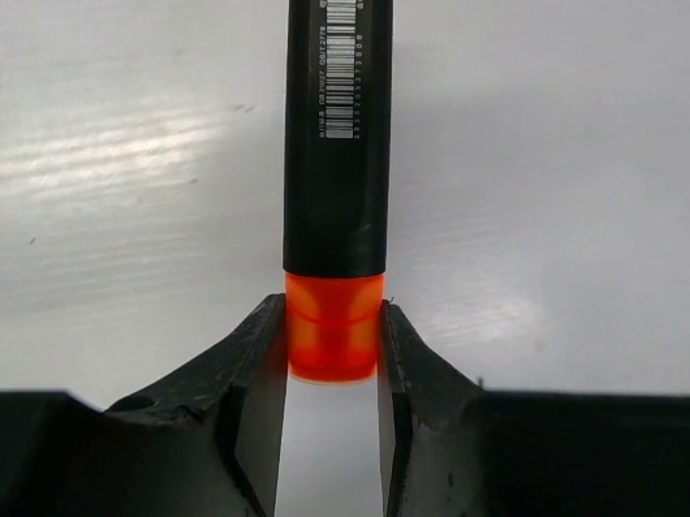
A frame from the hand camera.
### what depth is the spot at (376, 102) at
The camera is 4.9 in from the spot at (376, 102).

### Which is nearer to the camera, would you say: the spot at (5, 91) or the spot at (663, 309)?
The spot at (5, 91).

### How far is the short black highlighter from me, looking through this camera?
I'd estimate 4.8 in.

